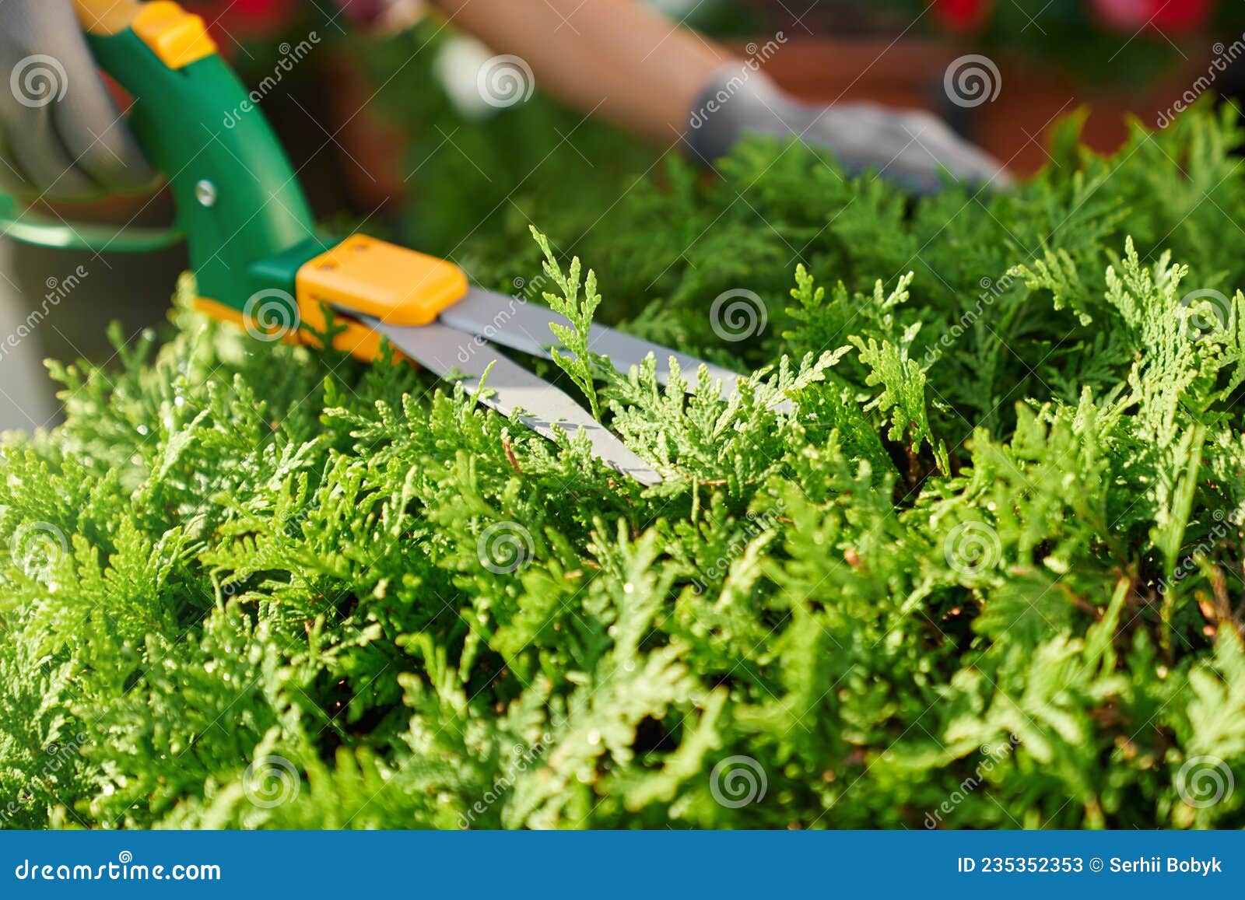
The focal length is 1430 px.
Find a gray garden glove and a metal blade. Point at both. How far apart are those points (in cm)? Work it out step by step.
Gray garden glove: pixel (838, 132), depth: about 76.2 cm
Metal blade: pixel (539, 337), depth: about 59.2 cm
Offset across the image: about 19.3 cm
Depth offset = 76.2 - 59.2 = 17.0 cm
Straight-line distance = sqrt(offset across the image^2 + depth offset^2) = sqrt(19.3^2 + 17.0^2) = 25.7 cm
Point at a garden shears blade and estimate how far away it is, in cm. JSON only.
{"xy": [513, 391], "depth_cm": 56.5}
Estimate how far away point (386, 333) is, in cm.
60.8
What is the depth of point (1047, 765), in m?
0.443
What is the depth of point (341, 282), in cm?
61.8
